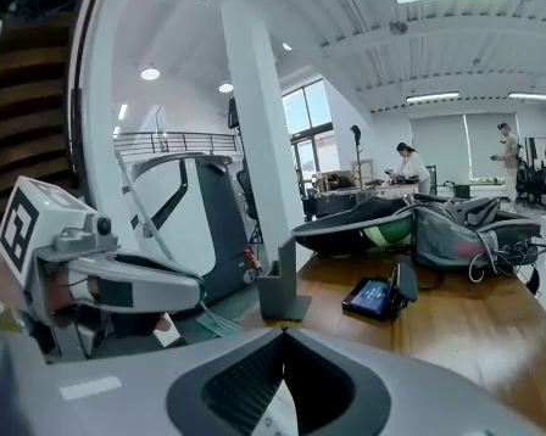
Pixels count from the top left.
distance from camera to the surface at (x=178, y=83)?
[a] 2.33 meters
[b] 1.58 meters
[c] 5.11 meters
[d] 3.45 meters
c
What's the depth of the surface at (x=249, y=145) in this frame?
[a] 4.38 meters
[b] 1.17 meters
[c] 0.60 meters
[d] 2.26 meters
b
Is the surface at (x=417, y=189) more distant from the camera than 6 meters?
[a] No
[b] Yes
a
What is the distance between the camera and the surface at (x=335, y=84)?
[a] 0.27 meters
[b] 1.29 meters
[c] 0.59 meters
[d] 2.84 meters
d
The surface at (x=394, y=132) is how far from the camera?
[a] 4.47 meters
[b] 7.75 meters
a
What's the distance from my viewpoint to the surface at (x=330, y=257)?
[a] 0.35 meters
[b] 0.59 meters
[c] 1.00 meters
b
